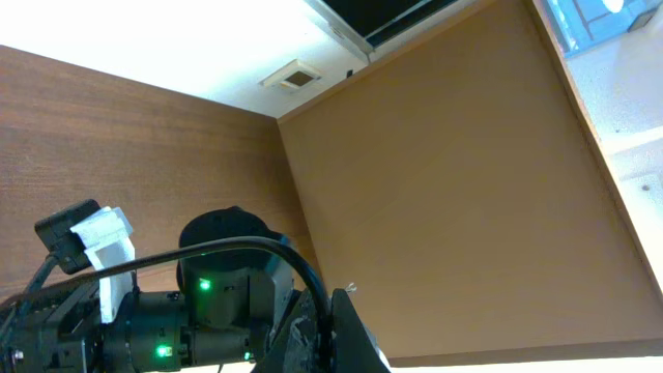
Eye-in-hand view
please estimate depth for pixel <325, 275>
Roughly is fine.
Answer: 1079 mm.
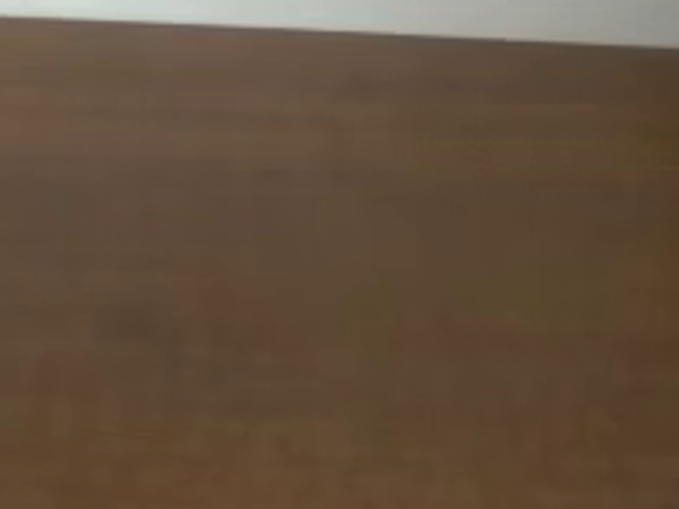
please estimate depth for pixel <386, 299>
Roughly is fine.
Answer: 424 mm.
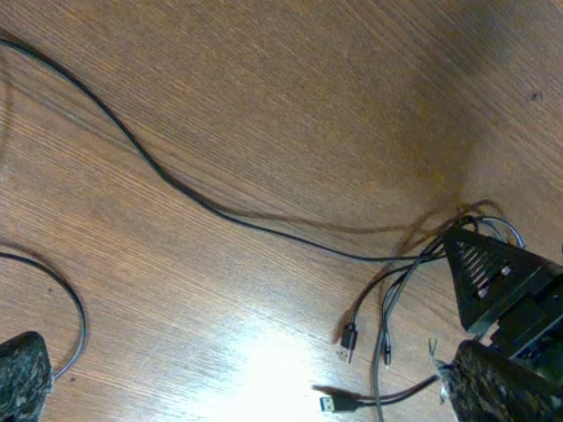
please estimate depth for pixel <122, 260>
Roughly is fine.
Answer: 308 mm.
